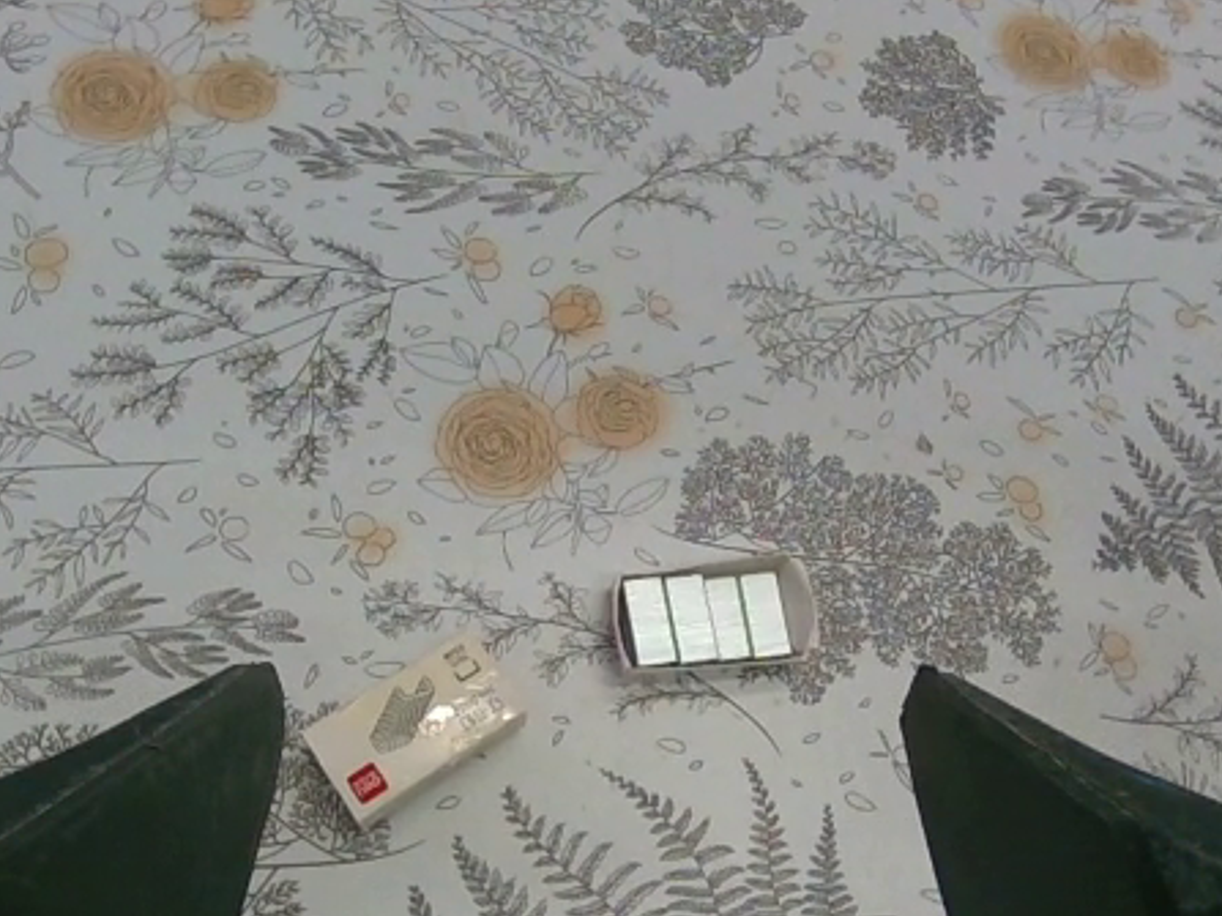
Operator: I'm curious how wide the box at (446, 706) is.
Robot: about 0.030 metres
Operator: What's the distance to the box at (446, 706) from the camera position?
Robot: about 0.294 metres
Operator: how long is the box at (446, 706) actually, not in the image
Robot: about 0.053 metres
